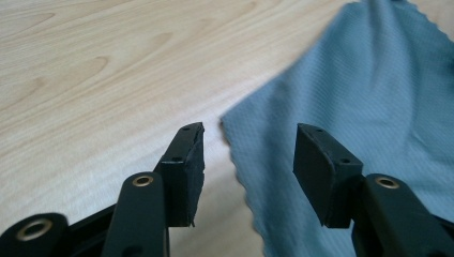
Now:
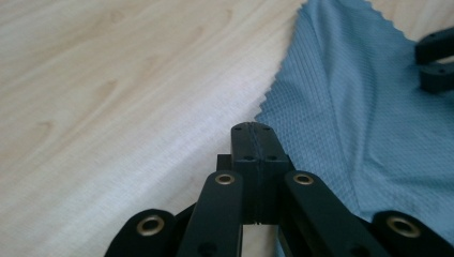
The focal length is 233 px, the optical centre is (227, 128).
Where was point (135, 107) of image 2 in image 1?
[190, 57]
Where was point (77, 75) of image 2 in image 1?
[138, 22]
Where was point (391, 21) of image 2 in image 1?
[435, 24]
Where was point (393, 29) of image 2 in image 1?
[437, 30]
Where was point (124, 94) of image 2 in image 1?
[181, 44]
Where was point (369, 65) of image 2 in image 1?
[413, 57]
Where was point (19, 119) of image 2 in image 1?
[82, 49]
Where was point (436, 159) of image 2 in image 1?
out of view
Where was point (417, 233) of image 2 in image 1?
on the gripper
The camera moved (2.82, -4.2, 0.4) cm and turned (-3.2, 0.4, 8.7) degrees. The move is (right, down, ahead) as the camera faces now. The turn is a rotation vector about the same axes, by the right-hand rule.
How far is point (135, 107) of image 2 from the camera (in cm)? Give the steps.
Same point in image 1: (190, 57)
Lens distortion: small
Corrected for the turn = (190, 57) rotated by (3.2, -0.4, -8.7) degrees = (176, 49)
Parallax in y = 49 - 107 = -58 px
Pixels from centre = 49 - 128 = -79 px
Depth = (focal length × move down - pixels from centre × move ahead) / parallax = (233 × (-4.2) - (-79) × 0.4) / (-58) = (-978.6 - (-31.6)) / (-58) = -947 / (-58) = 16.3 cm
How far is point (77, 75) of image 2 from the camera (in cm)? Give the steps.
Same point in image 1: (138, 22)
Lens distortion: small
Corrected for the turn = (138, 22) rotated by (3.2, -0.4, -8.7) degrees = (117, 21)
Parallax in y = 21 - 75 = -54 px
Pixels from centre = 21 - 128 = -107 px
Depth = (focal length × move down - pixels from centre × move ahead) / parallax = (233 × (-4.2) - (-107) × 0.4) / (-54) = (-978.6 - (-42.8)) / (-54) = -935.8 / (-54) = 17.3 cm
